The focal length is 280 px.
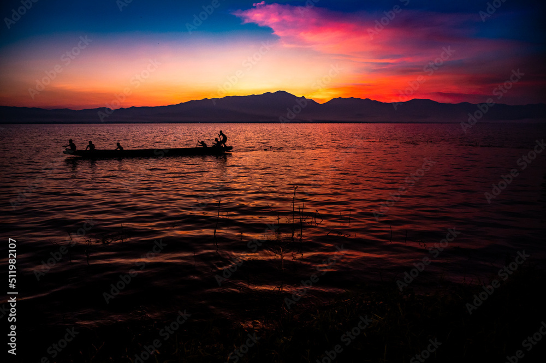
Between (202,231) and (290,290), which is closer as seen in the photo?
(290,290)

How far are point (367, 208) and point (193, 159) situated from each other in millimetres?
26757

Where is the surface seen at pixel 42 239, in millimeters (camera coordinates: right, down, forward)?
(-8349, 2114, 10086)

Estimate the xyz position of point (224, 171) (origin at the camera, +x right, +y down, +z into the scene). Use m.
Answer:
(-4.62, -0.94, 26.62)

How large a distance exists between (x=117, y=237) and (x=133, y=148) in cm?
4855

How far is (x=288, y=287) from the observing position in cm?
700

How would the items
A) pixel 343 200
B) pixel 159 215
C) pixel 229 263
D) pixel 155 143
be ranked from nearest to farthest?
1. pixel 229 263
2. pixel 159 215
3. pixel 343 200
4. pixel 155 143

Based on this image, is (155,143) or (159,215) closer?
(159,215)

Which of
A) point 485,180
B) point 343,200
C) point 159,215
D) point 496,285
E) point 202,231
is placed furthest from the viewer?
point 485,180

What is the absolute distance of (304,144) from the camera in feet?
199

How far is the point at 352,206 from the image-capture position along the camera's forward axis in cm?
1457

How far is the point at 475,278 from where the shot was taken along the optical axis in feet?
24.3

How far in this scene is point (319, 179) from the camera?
869 inches

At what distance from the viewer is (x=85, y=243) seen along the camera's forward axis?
9.78 m

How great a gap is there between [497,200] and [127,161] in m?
34.5

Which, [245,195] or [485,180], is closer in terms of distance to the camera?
[245,195]

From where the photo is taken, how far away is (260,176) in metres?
24.0

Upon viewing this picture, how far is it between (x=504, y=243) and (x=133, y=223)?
14245mm

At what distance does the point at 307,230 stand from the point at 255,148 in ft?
138

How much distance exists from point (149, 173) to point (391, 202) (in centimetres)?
1999

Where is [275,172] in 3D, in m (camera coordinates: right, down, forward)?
(0.23, -0.80, 25.64)

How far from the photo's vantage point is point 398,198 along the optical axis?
16.2 metres

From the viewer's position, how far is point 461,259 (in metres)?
8.64
